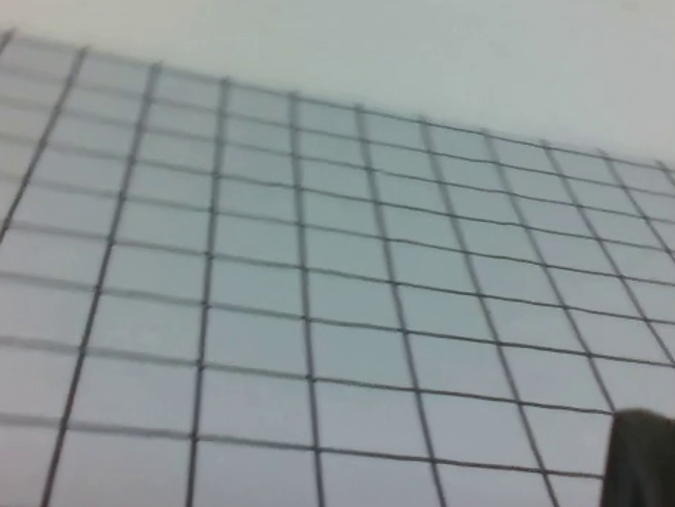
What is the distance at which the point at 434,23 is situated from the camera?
2.050ft

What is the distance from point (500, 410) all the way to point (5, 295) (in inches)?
9.54

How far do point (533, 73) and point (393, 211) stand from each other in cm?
19.4

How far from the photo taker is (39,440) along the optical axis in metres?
0.33

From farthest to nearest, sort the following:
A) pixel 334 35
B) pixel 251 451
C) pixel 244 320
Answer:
pixel 334 35, pixel 244 320, pixel 251 451

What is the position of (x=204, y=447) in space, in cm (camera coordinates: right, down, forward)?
(-5.5, 8.0, 35.5)

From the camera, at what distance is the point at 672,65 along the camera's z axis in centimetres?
67.5

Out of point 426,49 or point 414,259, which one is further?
point 426,49

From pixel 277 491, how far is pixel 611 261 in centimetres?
33.6

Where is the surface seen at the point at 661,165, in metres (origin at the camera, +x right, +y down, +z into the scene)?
(0.281, -0.077, 0.760)

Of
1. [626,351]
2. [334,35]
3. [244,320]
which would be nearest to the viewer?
[244,320]

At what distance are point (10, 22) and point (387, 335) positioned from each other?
34.2cm

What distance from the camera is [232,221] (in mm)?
486

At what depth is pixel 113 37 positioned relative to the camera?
1.956 feet

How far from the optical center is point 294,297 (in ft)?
1.48

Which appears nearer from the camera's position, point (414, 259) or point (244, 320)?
point (244, 320)

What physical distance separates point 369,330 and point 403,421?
2.39 inches

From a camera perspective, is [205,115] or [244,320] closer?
[244,320]

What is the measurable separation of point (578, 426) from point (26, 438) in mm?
267

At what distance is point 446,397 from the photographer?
1.408 feet

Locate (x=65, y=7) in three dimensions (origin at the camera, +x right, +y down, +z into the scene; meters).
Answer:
(-0.184, -0.167, 0.579)

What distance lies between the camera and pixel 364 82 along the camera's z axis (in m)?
0.65

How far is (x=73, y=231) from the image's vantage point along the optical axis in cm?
43.3
